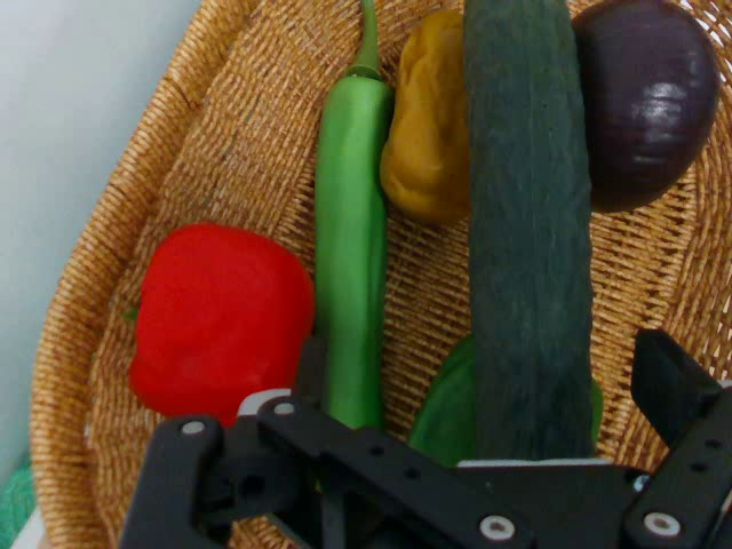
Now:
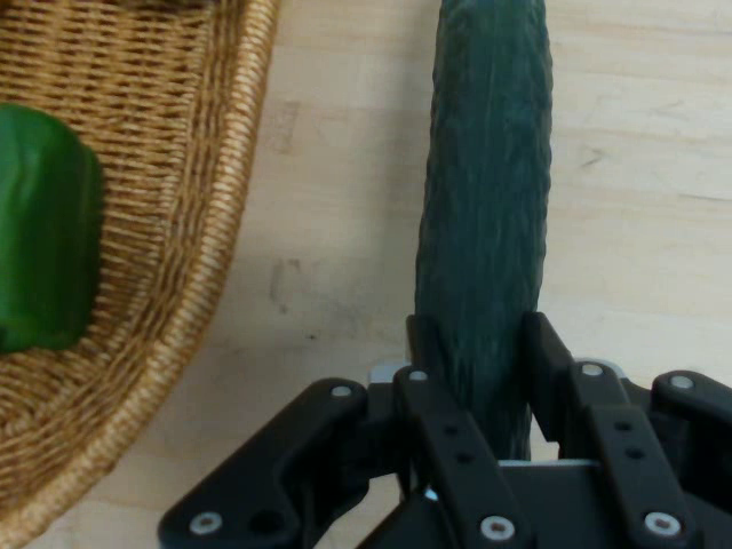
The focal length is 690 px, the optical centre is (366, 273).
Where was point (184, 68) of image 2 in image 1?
[653, 291]
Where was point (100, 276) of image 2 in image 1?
hidden
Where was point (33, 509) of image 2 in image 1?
out of view
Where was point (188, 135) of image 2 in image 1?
hidden
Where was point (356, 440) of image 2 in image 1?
moved
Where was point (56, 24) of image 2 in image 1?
hidden
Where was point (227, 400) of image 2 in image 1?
out of view
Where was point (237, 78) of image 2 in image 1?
out of view
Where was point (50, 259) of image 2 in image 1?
hidden
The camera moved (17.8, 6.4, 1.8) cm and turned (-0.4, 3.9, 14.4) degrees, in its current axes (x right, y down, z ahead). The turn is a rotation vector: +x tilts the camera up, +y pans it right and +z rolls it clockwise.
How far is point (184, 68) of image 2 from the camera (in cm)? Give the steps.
In image 1: (653, 291)
Lens distortion: small
Corrected for the turn = (653, 291) rotated by (0.4, -3.9, -14.4) degrees = (595, 221)
Parallax in x = 595 - 184 = 411 px
Pixels from centre = 595 - 366 = 229 px
Depth = (focal length * move right - pixels from centre * move ahead) / parallax = (690 * 17.8 - 229 * 1.8) / 411 = (12282 - 412.2) / 411 = 11869.8 / 411 = 28.9 cm
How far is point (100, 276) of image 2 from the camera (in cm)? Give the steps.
In image 1: hidden, so can't triangulate
Depth by eye: about 27.4 cm
